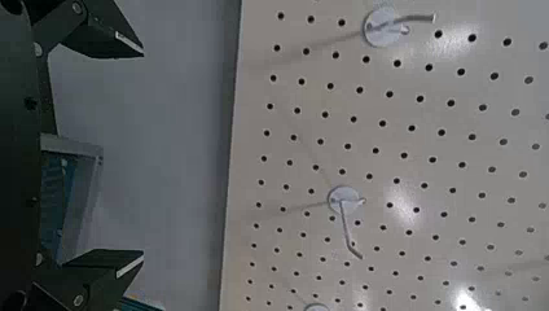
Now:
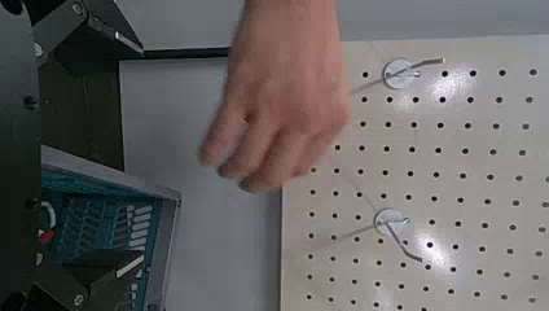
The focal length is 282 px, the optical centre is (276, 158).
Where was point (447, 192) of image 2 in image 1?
[412, 175]
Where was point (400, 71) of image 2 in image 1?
[383, 25]
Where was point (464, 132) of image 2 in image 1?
[445, 111]
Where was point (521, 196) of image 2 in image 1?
[488, 189]
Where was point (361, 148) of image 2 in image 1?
[325, 115]
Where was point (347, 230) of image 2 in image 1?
[298, 203]
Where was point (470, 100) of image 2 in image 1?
[461, 72]
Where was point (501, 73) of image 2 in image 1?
[506, 42]
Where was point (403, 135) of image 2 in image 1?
[375, 105]
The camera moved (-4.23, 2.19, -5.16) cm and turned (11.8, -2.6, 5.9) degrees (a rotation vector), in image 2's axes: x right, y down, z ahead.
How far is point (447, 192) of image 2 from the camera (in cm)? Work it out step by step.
In image 1: (412, 175)
Lens distortion: small
With the camera's turn undone = (412, 175) rotated by (-11.8, 2.6, -5.9) degrees = (437, 220)
Shift in y = 220 - 192 = 28 px
Pixels from centre = 220 - 158 = 62 px
Depth = (focal length * move down - pixels from centre * move ahead) / shift = (282 * 2.19 - 62 * (-5.16)) / 28 = (617.58 - (-319.92)) / 28 = 937.5 / 28 = 33.5 cm
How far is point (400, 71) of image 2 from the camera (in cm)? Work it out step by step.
In image 1: (383, 25)
Lens distortion: small
With the camera's turn undone = (383, 25) rotated by (-11.8, 2.6, -5.9) degrees = (379, 79)
Shift in x = 379 - 400 = -21 px
Pixels from centre = 379 - 276 = 103 px
Depth = (focal length * move right - pixels from centre * move ahead) / shift = (282 * (-4.23) - 103 * (-5.16)) / (-21) = (-1192.86 - (-531.48)) / (-21) = -661.38 / (-21) = 31.5 cm
